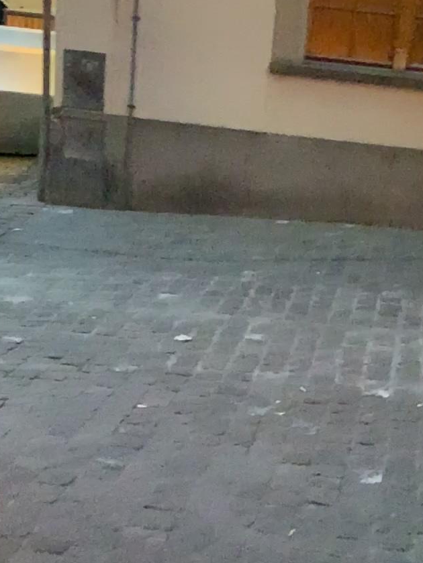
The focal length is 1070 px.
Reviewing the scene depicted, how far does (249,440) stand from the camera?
3614 millimetres

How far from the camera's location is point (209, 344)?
468 cm

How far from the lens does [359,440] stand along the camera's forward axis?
3.64 m

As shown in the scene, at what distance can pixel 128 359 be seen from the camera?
441cm

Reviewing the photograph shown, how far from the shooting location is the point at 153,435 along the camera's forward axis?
142 inches
